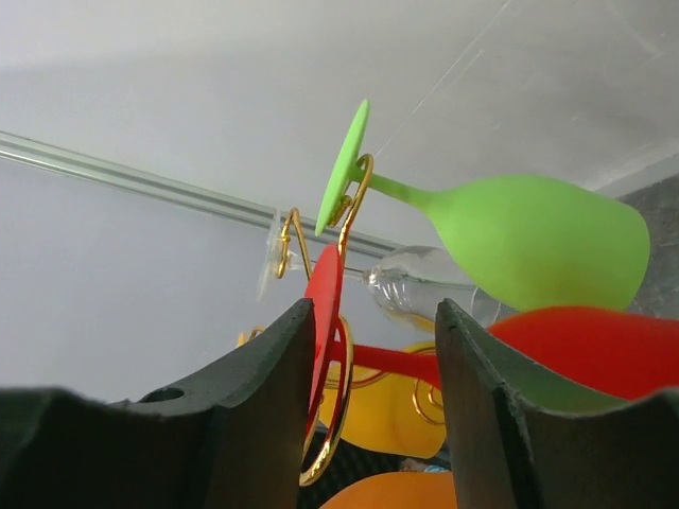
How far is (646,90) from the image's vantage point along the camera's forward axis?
36.6cm

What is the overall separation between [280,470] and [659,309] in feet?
1.388

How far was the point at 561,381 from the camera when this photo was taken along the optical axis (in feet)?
0.260

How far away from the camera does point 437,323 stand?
5.81 inches

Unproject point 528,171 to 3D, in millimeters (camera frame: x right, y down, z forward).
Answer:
(224, -98, 523)

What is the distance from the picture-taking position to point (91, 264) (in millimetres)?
720

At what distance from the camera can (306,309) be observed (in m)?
0.134

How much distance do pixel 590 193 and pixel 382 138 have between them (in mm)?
301

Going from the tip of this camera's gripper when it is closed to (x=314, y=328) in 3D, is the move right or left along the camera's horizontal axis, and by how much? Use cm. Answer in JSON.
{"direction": "left", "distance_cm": 1.9}

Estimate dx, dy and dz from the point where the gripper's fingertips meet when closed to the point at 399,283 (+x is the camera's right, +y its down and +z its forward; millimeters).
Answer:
(34, 5, 193)

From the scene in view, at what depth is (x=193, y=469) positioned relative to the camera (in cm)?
5.8

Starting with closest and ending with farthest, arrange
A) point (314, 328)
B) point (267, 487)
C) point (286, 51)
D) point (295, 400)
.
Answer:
point (267, 487) → point (295, 400) → point (314, 328) → point (286, 51)

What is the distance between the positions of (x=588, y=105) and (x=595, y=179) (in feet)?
0.441

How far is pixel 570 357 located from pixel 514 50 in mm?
290

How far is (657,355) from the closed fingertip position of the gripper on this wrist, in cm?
11.4

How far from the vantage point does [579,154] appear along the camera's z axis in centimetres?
47.2

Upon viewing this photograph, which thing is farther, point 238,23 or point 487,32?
point 238,23

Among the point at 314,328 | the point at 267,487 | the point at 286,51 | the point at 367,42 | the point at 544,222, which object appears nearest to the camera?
the point at 267,487

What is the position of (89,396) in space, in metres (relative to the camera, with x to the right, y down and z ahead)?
(-0.353, 0.202, 0.682)

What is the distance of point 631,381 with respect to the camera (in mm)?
157

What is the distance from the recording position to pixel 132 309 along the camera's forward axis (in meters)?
0.723

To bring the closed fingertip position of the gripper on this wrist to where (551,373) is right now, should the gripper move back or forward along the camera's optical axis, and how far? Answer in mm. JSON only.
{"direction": "back", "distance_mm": 64}

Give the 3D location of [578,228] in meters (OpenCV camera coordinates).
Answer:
(0.129, -0.014, 0.236)

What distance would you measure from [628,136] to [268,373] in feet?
1.542

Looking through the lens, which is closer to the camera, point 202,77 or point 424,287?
point 424,287

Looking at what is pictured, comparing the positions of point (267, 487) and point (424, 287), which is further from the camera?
point (424, 287)

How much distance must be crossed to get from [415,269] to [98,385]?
0.558 meters
